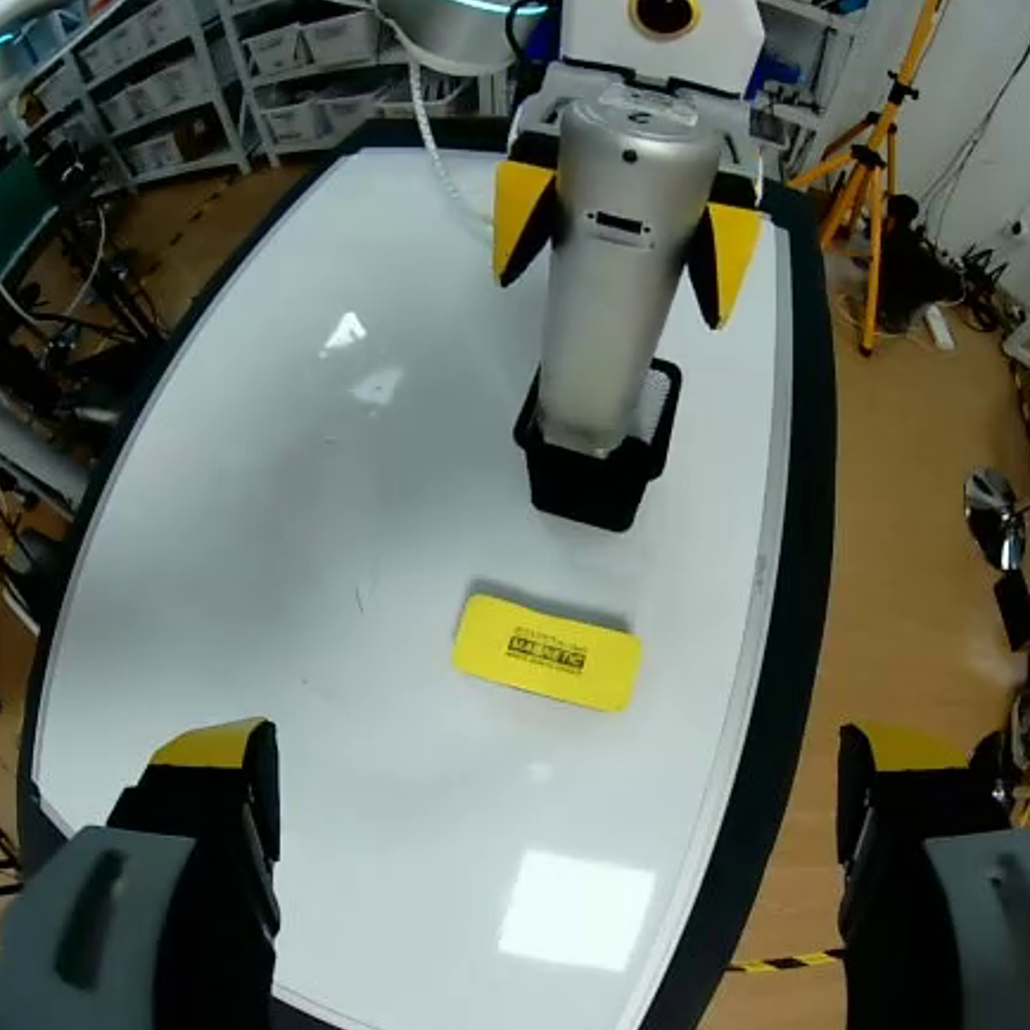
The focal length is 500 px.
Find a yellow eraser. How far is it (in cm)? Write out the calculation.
Location: (563, 658)
Endpoints: (458, 630), (635, 677)
Apparent size = √((635 − 458)² + (677 − 630)²) = 183 px
Actual size ≈ 10.8 cm
Distance from the camera = focal length × actual size / apparent size = 500 × 10.8 / 183 = 29.5 cm
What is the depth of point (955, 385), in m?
1.44
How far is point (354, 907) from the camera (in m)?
0.24
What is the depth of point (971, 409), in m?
1.40
